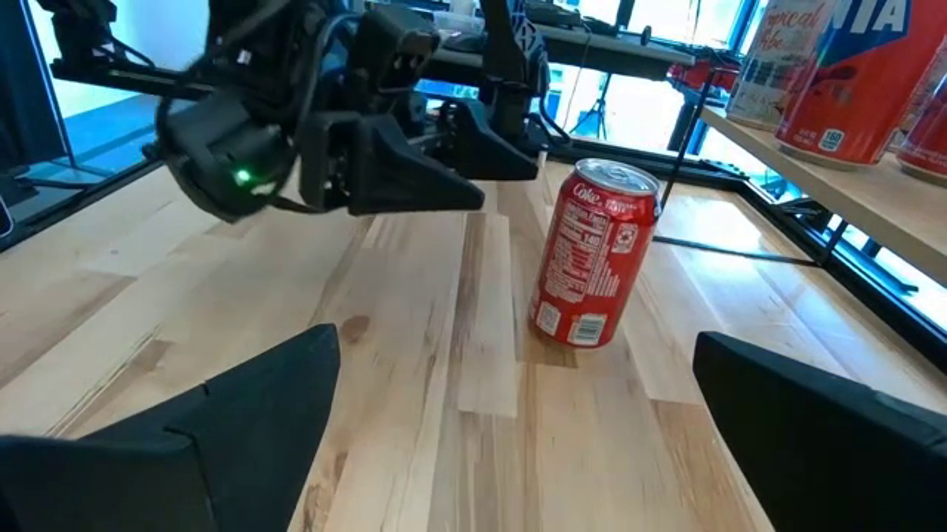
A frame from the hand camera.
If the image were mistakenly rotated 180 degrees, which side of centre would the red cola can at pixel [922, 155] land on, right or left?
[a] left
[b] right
[a] left

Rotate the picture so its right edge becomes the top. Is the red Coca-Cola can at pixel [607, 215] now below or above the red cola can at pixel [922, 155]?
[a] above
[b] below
[b] below

